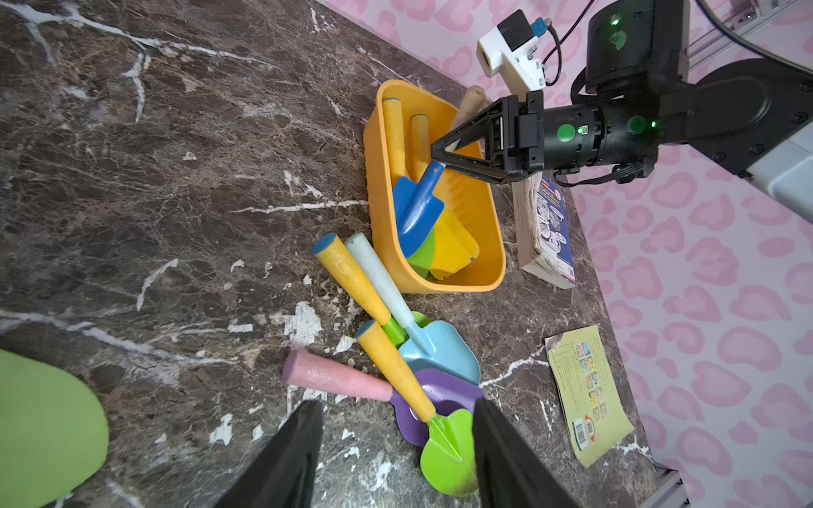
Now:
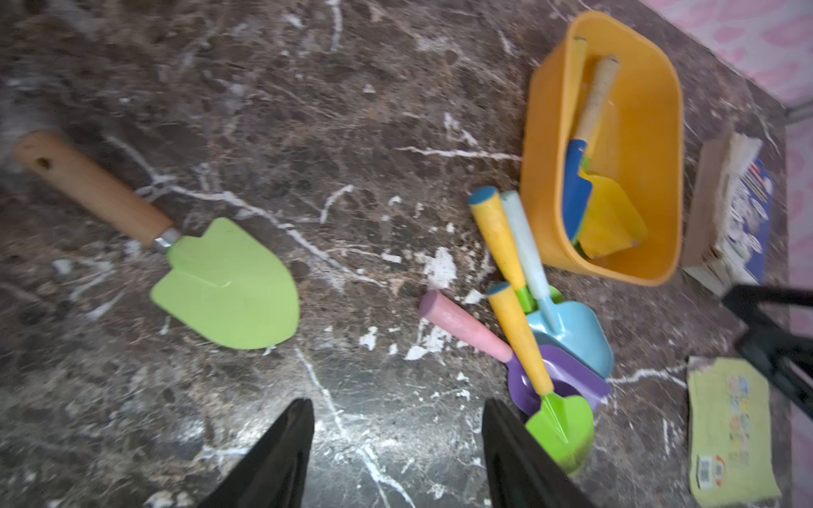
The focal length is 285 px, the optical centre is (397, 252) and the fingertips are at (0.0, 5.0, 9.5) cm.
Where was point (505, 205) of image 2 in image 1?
[351, 247]
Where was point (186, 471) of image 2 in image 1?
out of view
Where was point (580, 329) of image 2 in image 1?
[448, 345]
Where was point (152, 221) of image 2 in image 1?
out of view
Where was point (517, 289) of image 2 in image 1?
[384, 323]
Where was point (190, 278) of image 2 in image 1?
out of view
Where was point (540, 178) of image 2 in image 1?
[381, 216]
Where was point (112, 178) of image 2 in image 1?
out of view
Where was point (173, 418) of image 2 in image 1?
out of view
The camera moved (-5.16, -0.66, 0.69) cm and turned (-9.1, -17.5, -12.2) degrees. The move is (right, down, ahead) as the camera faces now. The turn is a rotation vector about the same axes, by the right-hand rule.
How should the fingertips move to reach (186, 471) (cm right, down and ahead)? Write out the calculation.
Same point in image 1: out of view, so can't triangulate
Estimated depth ≈ 20.1 cm
Right of the camera ≈ -14.9 cm
Down from the camera ≈ 14.5 cm
Offset = (right, down, depth) − fingertips = (-14.9, 14.5, 20.1) − (0.0, 5.0, 9.5) = (-14.9, 9.5, 10.6) cm
Would the fingertips close on that exact spot? no
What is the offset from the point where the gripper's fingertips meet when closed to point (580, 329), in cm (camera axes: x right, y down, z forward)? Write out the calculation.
Same point in image 1: (448, 345)
Lens distortion: small
Without the rotation = (448, 345) rotated by (9.1, 17.5, 12.2) degrees = (523, 322)
Shift in x = 523 − 580 = -57 px
Pixels from centre = 523 − 397 = 126 px
Depth = (focal length × move right − pixels from centre × move ahead) / shift = (285 × (-5.16) − 126 × 0.69) / (-57) = (-1470.6 − 86.94) / (-57) = -1557.54 / (-57) = 27.3 cm
Right of the camera ≈ 17.6 cm
Down from the camera ≈ 6.9 cm
Offset = (right, down, depth) − fingertips = (17.6, 6.9, 27.3) − (0.0, 5.0, 9.5) = (17.6, 1.9, 17.8) cm
Would the fingertips close on that exact spot? no
